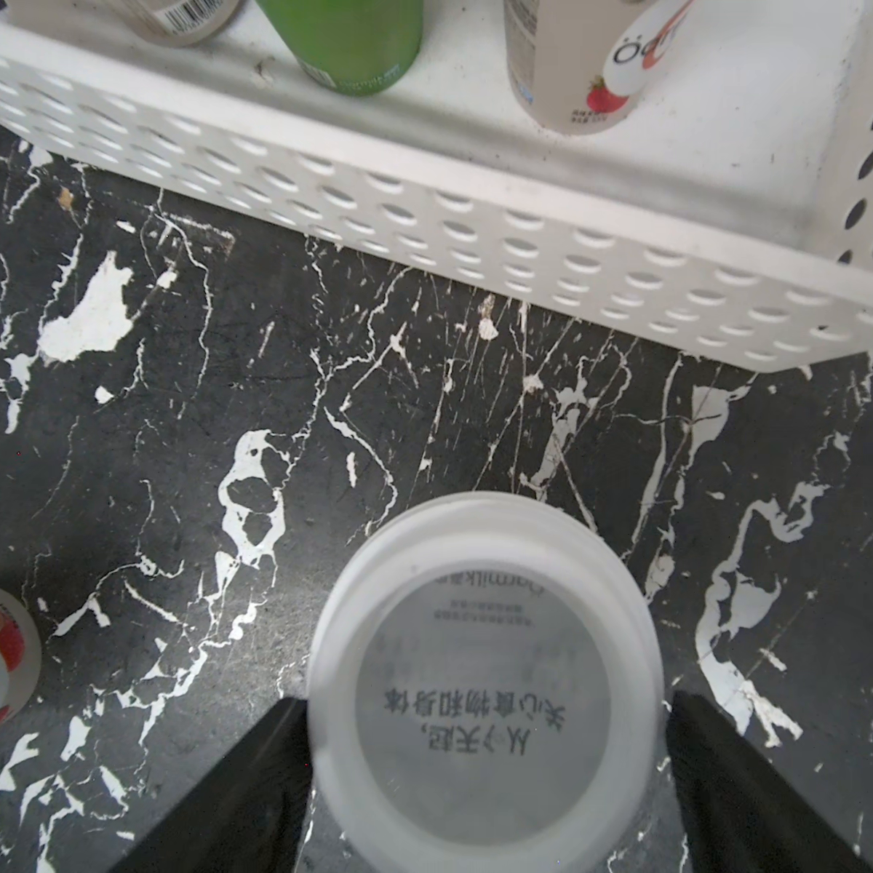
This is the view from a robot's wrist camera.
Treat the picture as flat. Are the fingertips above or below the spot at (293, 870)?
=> In the picture, the fingertips are above the spot at (293, 870).
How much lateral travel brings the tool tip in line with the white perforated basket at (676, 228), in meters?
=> In the left-right direction, the white perforated basket is displaced from the claw by 0.031m right.
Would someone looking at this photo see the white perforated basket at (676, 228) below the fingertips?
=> No.
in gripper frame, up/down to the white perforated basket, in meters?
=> The up/down move of the end effector in its own frame that lines it up with the white perforated basket is 0.081m up.
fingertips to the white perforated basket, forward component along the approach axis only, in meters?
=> Ignoring sideways offset, the white perforated basket is ahead of the fingertips along the gripper's pointing direction by 0.029m.
